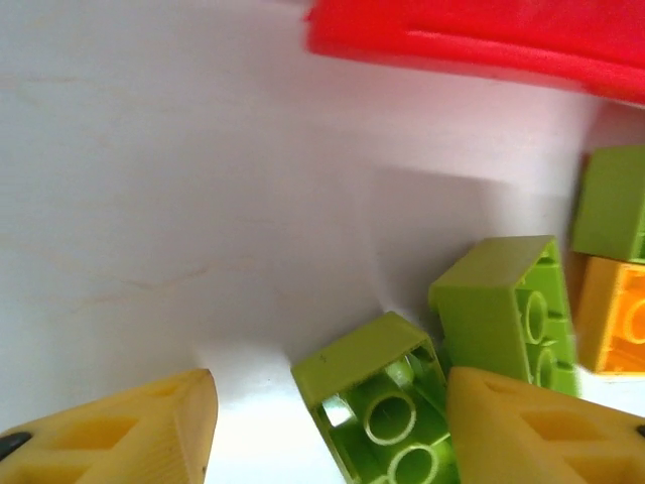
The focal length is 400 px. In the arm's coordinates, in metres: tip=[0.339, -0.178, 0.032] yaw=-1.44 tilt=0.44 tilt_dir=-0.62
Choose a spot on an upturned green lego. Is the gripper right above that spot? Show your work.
Upturned green lego: at (377, 403)
Going straight down, the gripper lands at: (329, 389)
Gap right in the image ≈ 0.008 m
Gap up in the image ≈ 0.000 m
Image right, in the arm's axes = (cos(yaw), sin(yaw)) = (cos(-1.44), sin(-1.44)) = (0.130, -0.991)
Image up, in the arm's axes = (-sin(yaw), cos(yaw)) = (0.991, 0.130)
Move = gap right · image right + gap up · image up = 0.008 · (0.130, -0.991) + 0.000 · (0.991, 0.130) = (0.001, -0.008) m
Goal = tip + move = (0.339, -0.178) + (0.001, -0.008) = (0.340, -0.186) m
Distance to move = √(0.001² + (-0.008)²) = 0.008 m
Lined up (within 0.02 m)? 0.008 < 0.02, so yes
